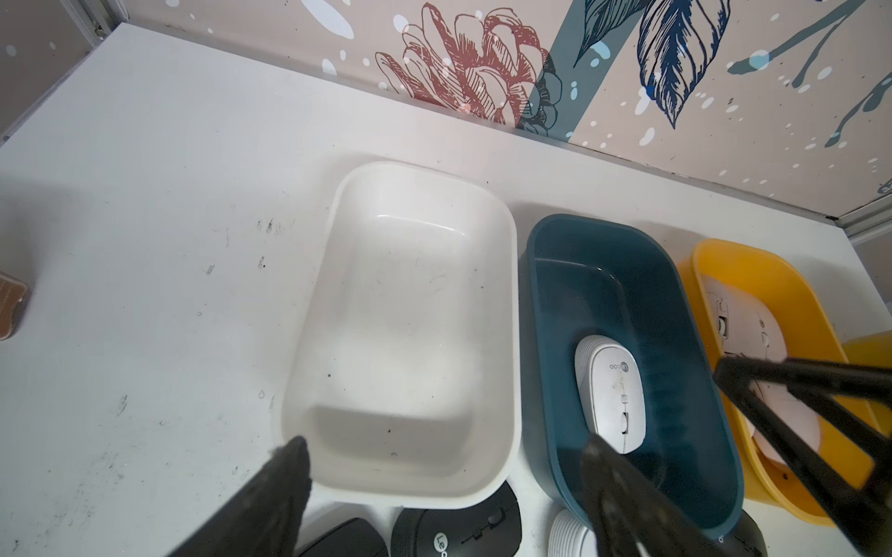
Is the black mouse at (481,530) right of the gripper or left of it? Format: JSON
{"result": "right"}
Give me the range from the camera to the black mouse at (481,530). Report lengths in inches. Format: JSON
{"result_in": 8.6}
